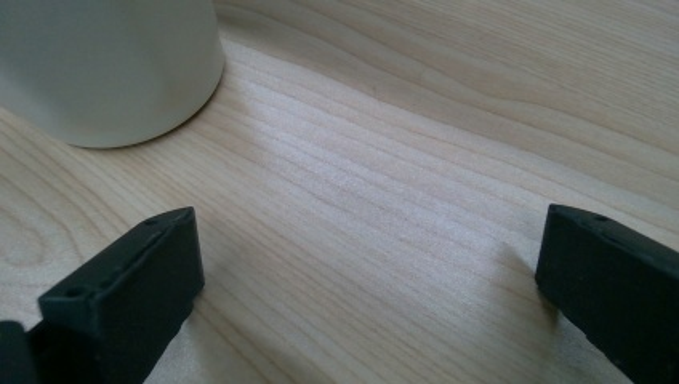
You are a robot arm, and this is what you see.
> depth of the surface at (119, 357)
5.5 cm
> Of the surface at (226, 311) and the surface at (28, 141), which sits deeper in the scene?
the surface at (28, 141)
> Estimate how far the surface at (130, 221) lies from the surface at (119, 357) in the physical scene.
6.0 cm
